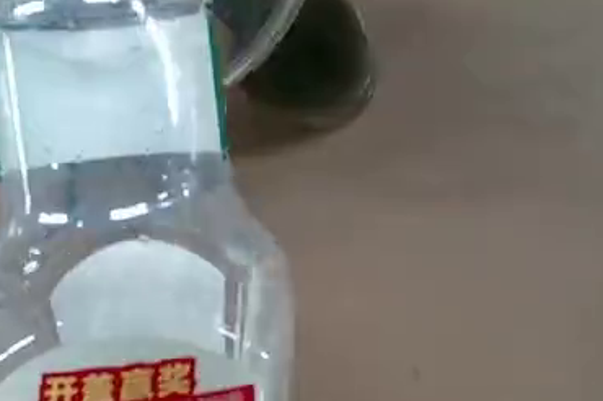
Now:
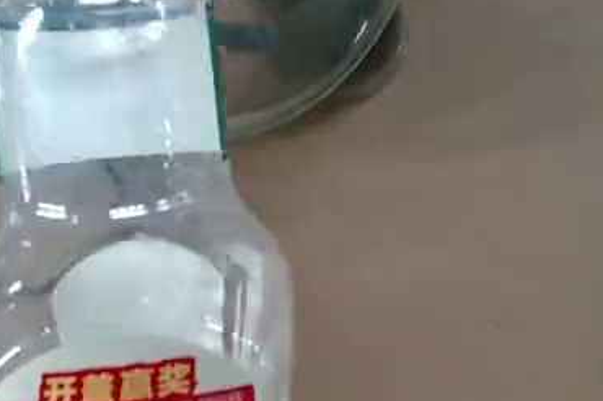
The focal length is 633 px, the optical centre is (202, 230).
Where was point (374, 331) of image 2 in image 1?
[294, 363]
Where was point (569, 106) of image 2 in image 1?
[515, 177]
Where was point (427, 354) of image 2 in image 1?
[342, 395]
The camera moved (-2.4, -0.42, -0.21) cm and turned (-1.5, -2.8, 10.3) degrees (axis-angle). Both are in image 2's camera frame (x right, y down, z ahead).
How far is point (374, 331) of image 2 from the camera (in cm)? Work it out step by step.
In image 1: (294, 363)
Lens distortion: small
Corrected for the turn = (294, 363) rotated by (1.5, 2.8, -10.3) degrees = (346, 326)
Disparity in x = 346 − 374 = -28 px
Pixels from centre = 346 − 202 = 144 px
Depth = (focal length × move right − pixels from centre × move ahead) ÷ disparity = (633 × (-2.4) − 144 × (-0.21)) ÷ (-28) = (-1519.2 − (-30.24)) ÷ (-28) = -1488.96 ÷ (-28) = 53.2 cm
